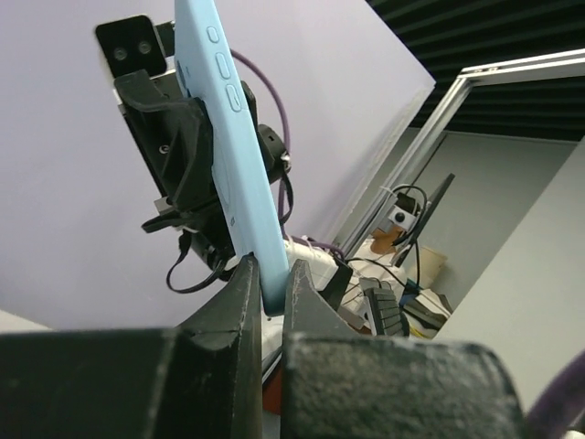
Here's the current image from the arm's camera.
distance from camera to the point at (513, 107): 2825 millimeters
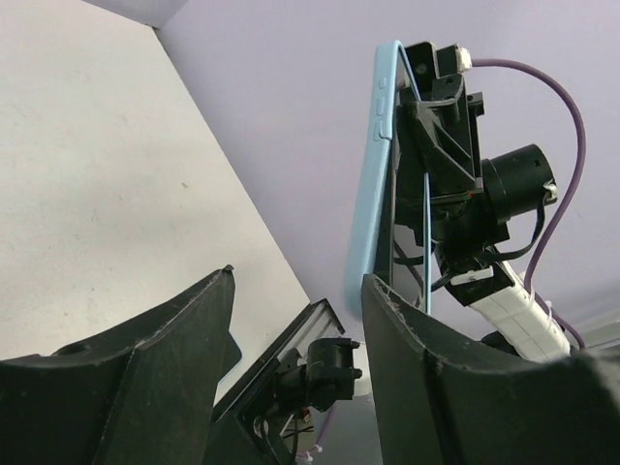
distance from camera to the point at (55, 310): 395 millimeters
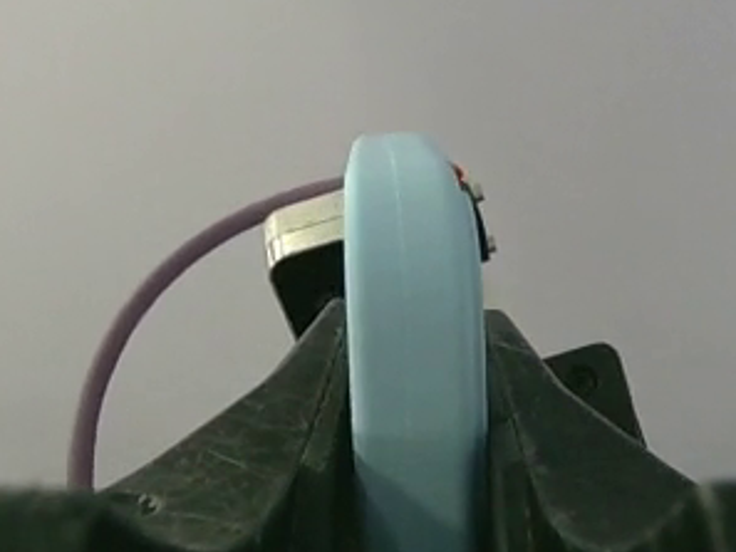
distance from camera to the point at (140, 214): 761 millimeters
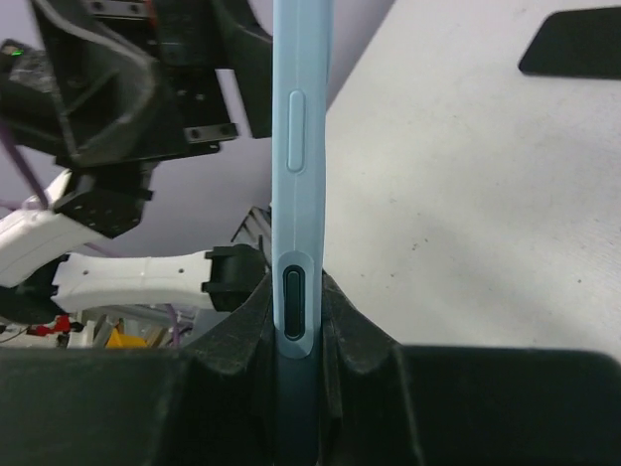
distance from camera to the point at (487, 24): 508 millimeters
